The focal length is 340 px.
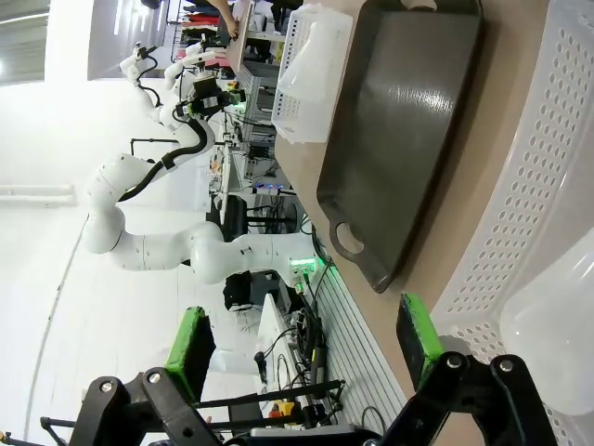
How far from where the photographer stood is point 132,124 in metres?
3.489

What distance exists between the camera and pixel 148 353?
2.451m

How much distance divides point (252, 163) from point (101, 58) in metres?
2.490

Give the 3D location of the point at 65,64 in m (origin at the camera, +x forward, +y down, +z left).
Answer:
(2.841, -1.909, 2.658)

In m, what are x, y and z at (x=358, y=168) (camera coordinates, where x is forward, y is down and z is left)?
(0.545, -0.104, -0.101)

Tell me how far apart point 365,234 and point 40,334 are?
2.882 m

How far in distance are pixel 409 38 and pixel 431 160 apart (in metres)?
0.183

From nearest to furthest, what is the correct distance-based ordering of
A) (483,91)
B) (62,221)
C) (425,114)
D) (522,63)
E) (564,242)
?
(564,242) → (522,63) → (483,91) → (425,114) → (62,221)

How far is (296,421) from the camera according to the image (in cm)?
92.8

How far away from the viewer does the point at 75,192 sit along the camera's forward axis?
3.632m

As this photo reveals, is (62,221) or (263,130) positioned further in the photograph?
(62,221)

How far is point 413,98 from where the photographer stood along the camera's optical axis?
39.9 centimetres

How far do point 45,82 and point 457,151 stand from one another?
166.89 inches

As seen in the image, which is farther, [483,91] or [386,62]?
[386,62]

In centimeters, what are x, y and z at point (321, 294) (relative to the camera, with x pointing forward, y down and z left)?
(103.9, 19.5, -7.4)

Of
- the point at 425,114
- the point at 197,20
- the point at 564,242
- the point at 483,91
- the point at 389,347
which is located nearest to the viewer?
the point at 564,242

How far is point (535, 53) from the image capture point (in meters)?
0.221

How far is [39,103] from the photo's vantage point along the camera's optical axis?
9.431 feet

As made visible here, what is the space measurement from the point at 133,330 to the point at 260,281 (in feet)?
4.197

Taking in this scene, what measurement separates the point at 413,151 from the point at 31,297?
3.317 m

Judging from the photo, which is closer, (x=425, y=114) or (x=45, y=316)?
(x=425, y=114)

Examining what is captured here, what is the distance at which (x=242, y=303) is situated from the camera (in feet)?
10.346

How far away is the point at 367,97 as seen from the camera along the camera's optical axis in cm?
51.5
